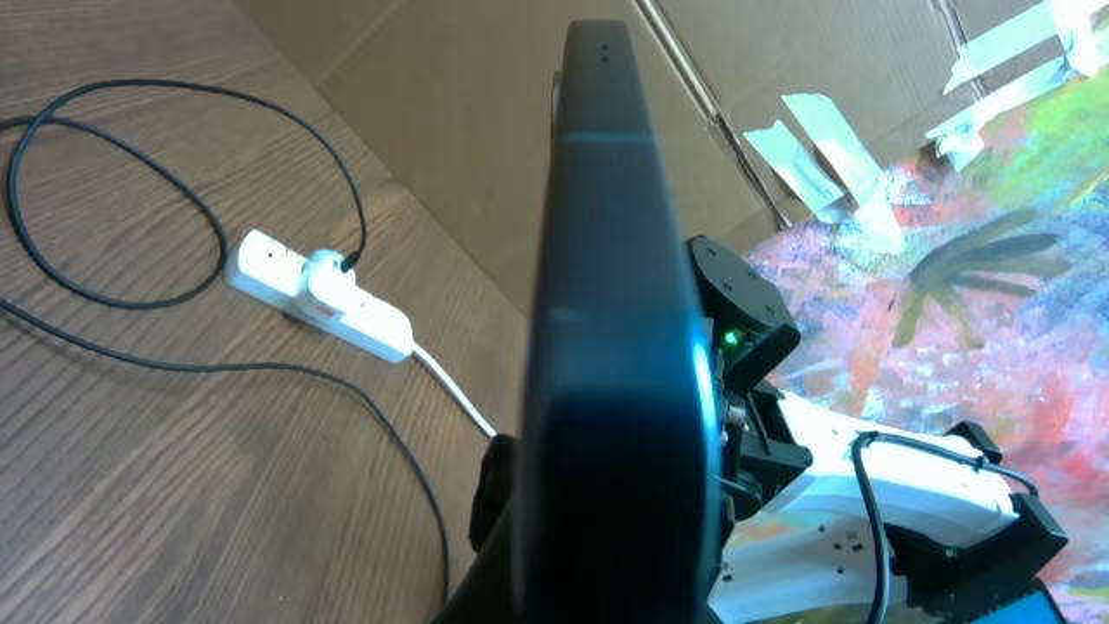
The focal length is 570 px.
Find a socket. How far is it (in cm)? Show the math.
Position in the image: (302, 285)
Edges: (238, 247), (410, 329)
Apparent span = sqrt((410 - 238)^2 + (329 - 247)^2) = 191 px
Physical span ≈ 19.4 cm
Depth = focal length * physical span / apparent span = 570 * 19.4 / 191 = 57.9 cm
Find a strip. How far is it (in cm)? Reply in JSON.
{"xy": [815, 110], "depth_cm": 78.8}
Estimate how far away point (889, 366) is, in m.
1.017
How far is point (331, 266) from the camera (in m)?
0.544
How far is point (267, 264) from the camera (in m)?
0.522
